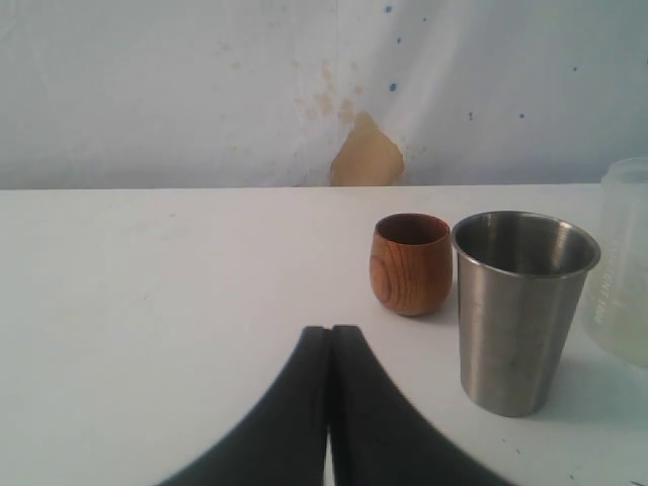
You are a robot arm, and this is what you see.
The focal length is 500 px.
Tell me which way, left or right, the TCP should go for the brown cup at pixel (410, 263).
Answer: right
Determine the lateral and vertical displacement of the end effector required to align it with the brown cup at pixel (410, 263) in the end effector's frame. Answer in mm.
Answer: right by 70; down by 103
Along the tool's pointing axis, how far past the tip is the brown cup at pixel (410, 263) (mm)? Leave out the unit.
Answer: 267
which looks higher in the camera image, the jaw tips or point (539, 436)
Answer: the jaw tips
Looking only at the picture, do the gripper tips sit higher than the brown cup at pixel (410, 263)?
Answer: no
